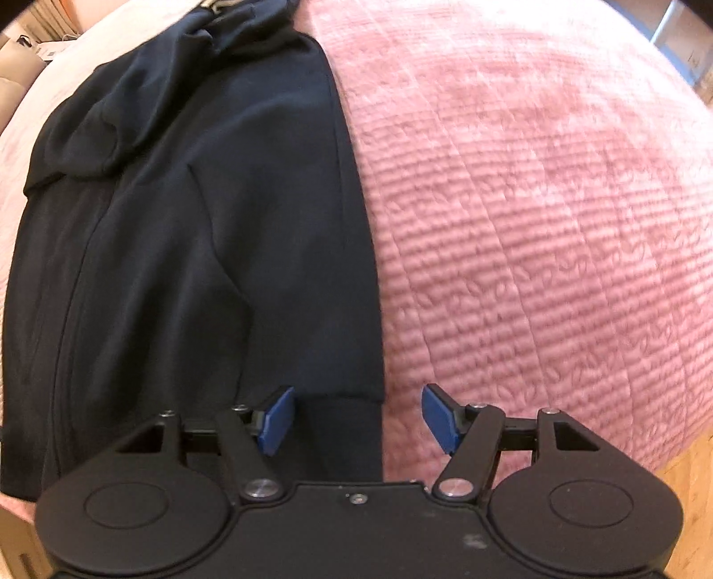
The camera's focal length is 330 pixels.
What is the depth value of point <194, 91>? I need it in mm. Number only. 253
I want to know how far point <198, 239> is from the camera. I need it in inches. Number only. 8
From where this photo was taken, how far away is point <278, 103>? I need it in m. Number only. 0.23
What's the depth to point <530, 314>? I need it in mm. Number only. 182
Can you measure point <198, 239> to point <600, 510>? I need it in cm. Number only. 24
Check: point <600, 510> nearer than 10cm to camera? yes
